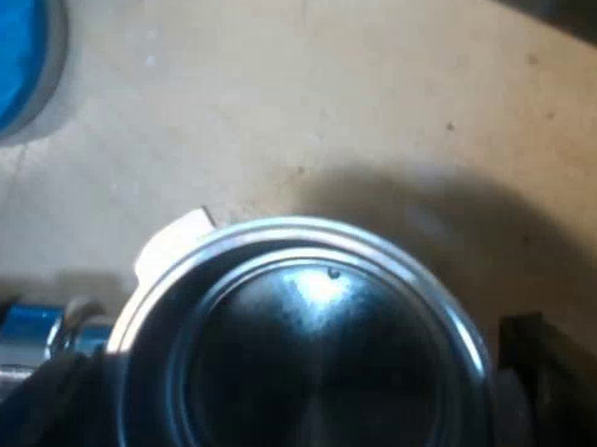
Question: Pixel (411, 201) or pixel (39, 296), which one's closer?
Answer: Pixel (411, 201)

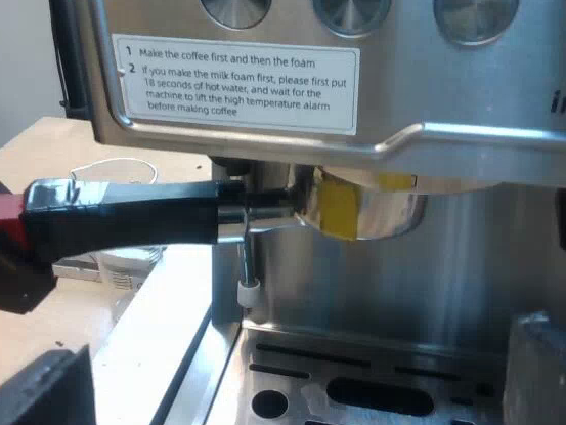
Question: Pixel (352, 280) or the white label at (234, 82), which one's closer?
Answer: The white label at (234, 82)

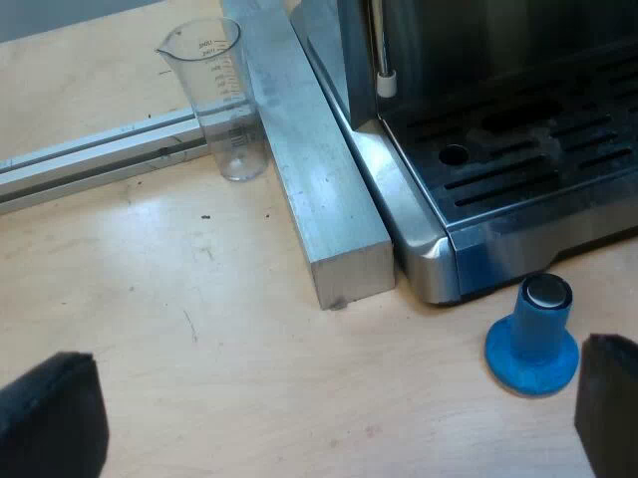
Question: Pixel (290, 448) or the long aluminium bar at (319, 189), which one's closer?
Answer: Pixel (290, 448)

